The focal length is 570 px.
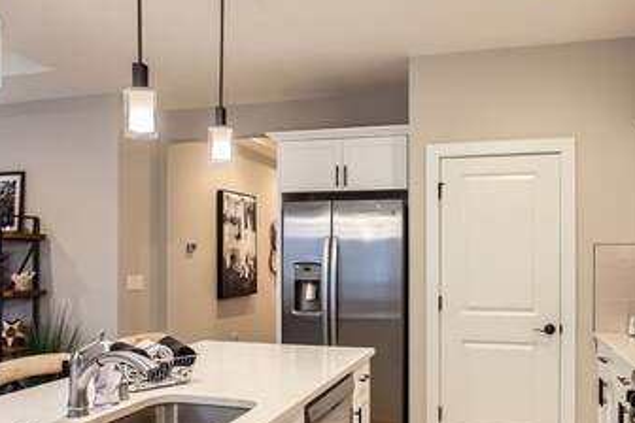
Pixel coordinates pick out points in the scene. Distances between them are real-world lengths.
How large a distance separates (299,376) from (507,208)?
211cm

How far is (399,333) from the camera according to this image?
12.9 feet

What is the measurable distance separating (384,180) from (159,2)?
188 centimetres

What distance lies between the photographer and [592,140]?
357 centimetres

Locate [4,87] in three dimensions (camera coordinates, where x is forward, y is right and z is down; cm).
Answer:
(474, -247, -96)

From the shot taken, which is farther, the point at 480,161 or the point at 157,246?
the point at 157,246

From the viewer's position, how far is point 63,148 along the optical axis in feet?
16.5

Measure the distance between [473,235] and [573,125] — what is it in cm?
93

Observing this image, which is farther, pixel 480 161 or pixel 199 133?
pixel 199 133

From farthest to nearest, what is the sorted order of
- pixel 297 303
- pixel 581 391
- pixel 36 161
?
pixel 36 161 > pixel 297 303 > pixel 581 391

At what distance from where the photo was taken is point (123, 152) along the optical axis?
4.93 m

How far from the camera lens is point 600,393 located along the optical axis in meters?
3.25

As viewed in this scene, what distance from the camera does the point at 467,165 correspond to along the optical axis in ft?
12.4

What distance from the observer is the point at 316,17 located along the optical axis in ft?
11.1

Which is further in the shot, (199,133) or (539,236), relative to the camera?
(199,133)

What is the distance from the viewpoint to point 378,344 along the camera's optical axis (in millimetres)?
3957

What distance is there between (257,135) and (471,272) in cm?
234

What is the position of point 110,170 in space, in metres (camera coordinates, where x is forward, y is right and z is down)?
(4.86, -1.71, -0.32)

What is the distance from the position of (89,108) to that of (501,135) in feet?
11.0

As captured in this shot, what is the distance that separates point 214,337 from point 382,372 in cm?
242

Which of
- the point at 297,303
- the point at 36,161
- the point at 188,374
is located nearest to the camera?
the point at 188,374

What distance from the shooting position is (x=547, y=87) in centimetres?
369

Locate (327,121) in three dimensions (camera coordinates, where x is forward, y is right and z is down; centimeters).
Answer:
(494, 10, -75)
